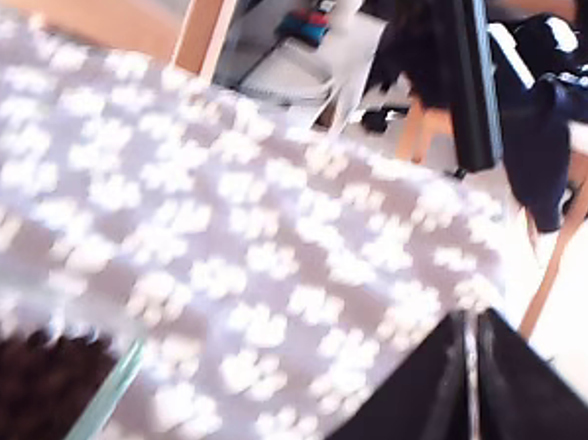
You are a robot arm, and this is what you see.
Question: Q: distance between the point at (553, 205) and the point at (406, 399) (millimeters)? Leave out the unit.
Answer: 1644

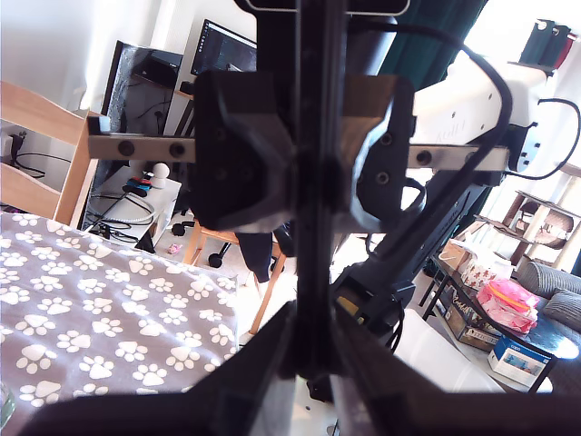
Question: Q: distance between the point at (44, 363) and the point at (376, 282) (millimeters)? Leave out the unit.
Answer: 331

